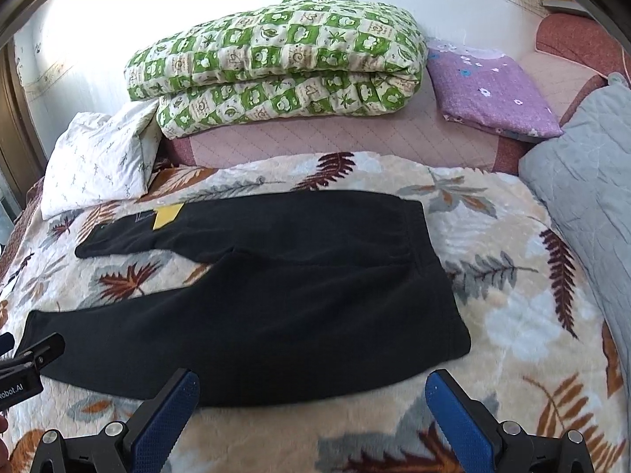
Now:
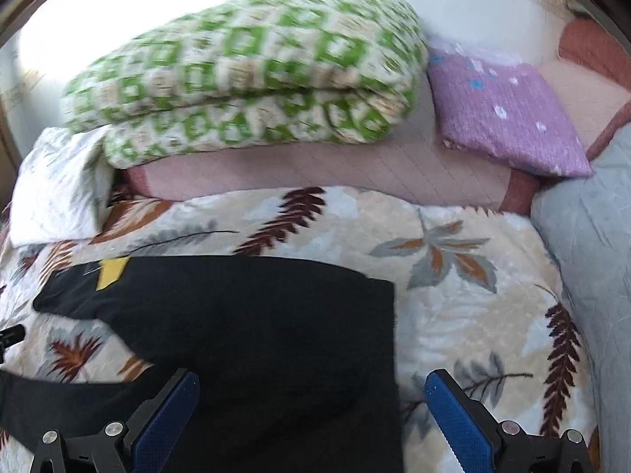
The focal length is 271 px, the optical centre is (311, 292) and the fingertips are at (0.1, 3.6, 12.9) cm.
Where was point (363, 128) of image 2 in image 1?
[385, 101]
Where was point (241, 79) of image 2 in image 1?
[299, 60]
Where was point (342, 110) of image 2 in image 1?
[370, 88]
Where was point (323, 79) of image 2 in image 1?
[359, 64]
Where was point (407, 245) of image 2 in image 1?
[423, 188]
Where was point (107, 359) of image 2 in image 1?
[168, 275]
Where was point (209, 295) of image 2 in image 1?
[274, 215]
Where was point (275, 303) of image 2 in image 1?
[334, 215]
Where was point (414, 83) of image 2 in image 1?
[420, 68]
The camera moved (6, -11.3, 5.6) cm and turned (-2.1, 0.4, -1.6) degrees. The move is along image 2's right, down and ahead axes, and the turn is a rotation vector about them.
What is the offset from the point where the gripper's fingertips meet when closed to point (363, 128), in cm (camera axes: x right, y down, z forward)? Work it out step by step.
Match in image 1: (385, 101)
Lens distortion: too large to triangulate
Estimated depth ≈ 24.9 cm
Right of the camera ≈ 5.6 cm
Down from the camera ≈ -17.6 cm
From the fingertips = (right, down, depth) - fingertips = (5.6, -17.6, 24.9) - (0.1, 3.6, 12.9) = (5.5, -21.2, 12.0) cm
Is that point where the fingertips would close? no
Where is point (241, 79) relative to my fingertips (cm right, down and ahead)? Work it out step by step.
Match in image 1: (299, 60)
Lens distortion: too large to triangulate
Estimated depth ≈ 19.5 cm
Right of the camera ≈ -6.8 cm
Down from the camera ≈ -20.6 cm
From the fingertips = (right, down, depth) - fingertips = (-6.8, -20.6, 19.5) - (0.1, 3.6, 12.9) = (-6.9, -24.2, 6.6) cm
Is that point where the fingertips would close? no
